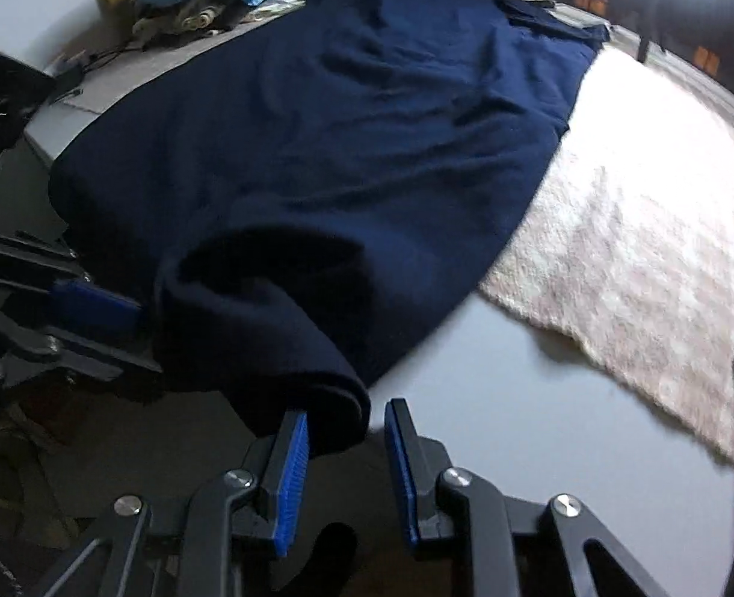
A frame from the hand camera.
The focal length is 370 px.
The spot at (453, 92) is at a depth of 218 mm.
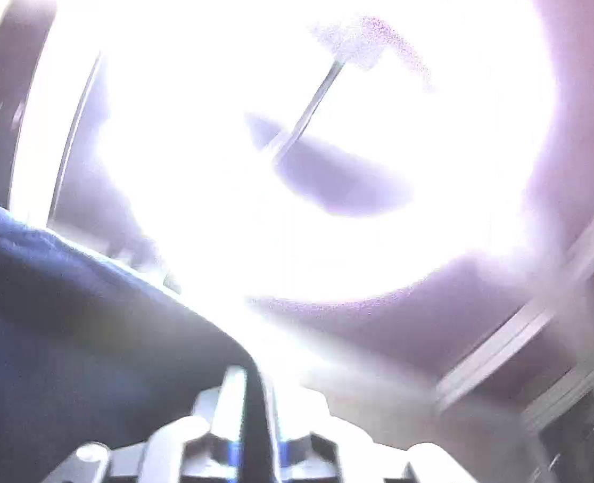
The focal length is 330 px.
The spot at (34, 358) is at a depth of 91 mm.
